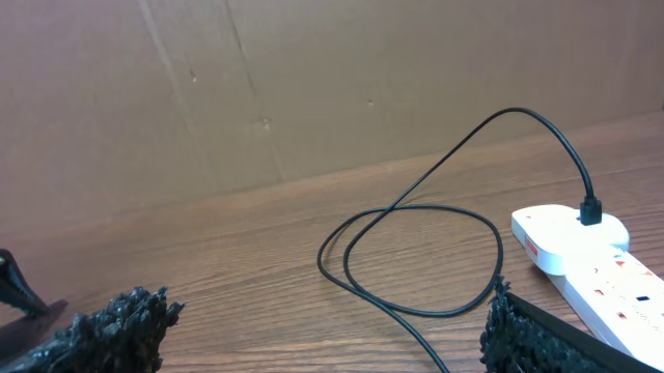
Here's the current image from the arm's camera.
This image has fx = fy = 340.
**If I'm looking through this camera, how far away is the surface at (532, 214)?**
About 0.344m

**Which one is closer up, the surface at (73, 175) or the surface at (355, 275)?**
The surface at (355, 275)

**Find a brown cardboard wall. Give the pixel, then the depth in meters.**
(156, 93), 0.603m

